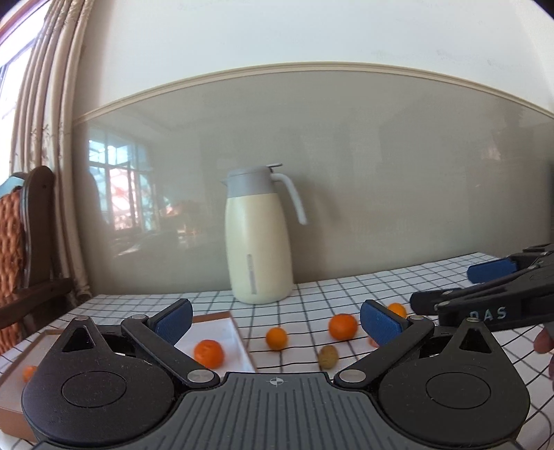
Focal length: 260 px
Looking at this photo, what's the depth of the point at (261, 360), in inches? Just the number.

12.4

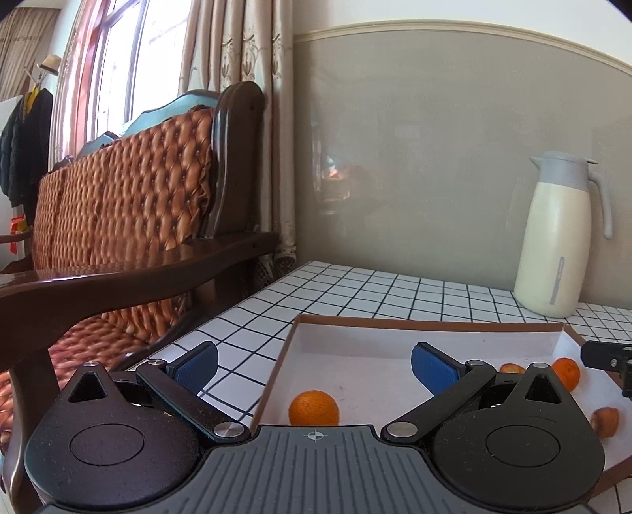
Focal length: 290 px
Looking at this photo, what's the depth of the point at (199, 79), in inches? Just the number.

23.8

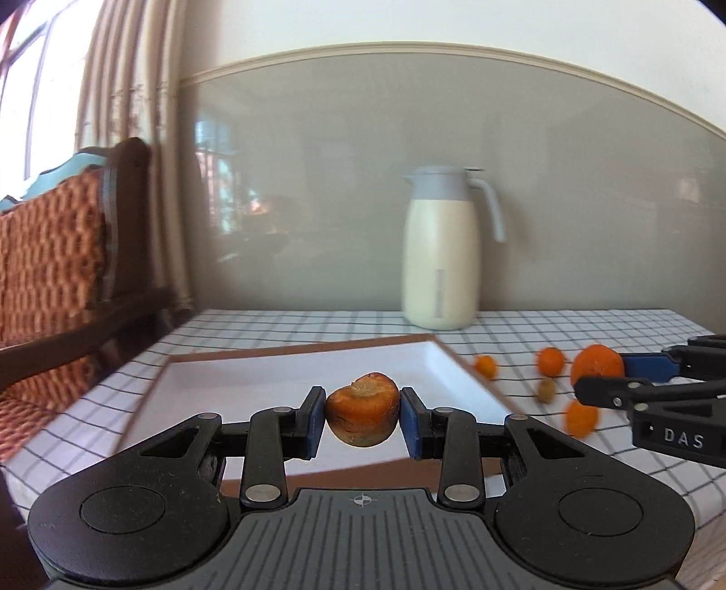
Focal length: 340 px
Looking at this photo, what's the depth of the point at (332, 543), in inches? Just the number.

1.9

